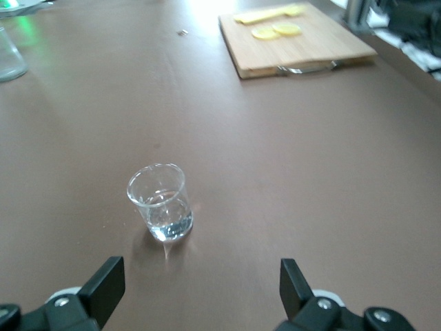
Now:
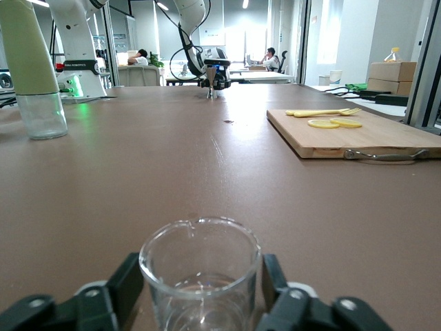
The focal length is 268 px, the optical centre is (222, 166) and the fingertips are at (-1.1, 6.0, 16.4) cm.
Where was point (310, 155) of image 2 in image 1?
[248, 75]
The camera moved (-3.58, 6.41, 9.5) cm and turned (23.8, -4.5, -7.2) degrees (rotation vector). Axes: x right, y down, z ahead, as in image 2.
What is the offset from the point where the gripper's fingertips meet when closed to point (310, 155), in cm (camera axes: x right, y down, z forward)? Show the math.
Same point in image 1: (248, 75)
Lens distortion: small
Corrected for the turn = (248, 75) rotated by (-23.8, 4.5, 7.2) degrees = (272, 194)
Parallax in y = 194 - 155 = 39 px
Pixels from centre = 194 - 166 = 28 px
Depth = (focal length * move down - pixels from centre * move ahead) / parallax = (268 * 6.41 - 28 * 9.5) / 39 = (1717.88 - 266) / 39 = 1451.88 / 39 = 37.2 cm
Right of the camera = (x - centre x) * depth / focal length = (310 - 222) * 37.2 / 268 = 12.2 cm
Down from the camera = (y - centre y) * depth / focal length = (155 - 166) * 37.2 / 268 = -1.5 cm
From the fingertips = (right, down, depth) - fingertips = (12.2, -1.5, 37.2) - (-1.1, 6.0, 16.4) = (13.3, -7.5, 20.8) cm
Between the fingers? no
